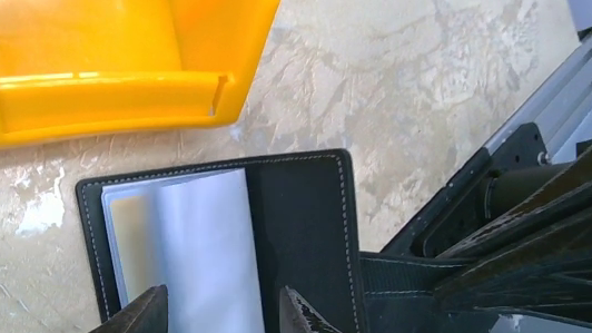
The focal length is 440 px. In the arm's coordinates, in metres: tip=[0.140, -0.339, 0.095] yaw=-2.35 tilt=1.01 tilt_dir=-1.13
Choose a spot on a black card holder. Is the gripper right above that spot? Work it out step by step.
Black card holder: at (302, 194)
Spot straight below the gripper: (177, 290)
Gap right in the image ≈ 0.043 m
Gap up in the image ≈ 0.040 m
Image right, in the arm's axes = (cos(yaw), sin(yaw)) = (cos(-2.35), sin(-2.35)) = (-0.703, -0.711)
Image up, in the arm's axes = (-sin(yaw), cos(yaw)) = (0.711, -0.703)
Move = gap right × image right + gap up × image up = 0.043 × (-0.703, -0.711) + 0.040 × (0.711, -0.703) = (-0.002, -0.059) m
Target = tip + move = (0.140, -0.339) + (-0.002, -0.059) = (0.138, -0.398) m
Distance to move = √((-0.002)² + (-0.059)²) = 0.059 m
Lined up (within 0.02 m)? 0.059 ≥ 0.02, so no
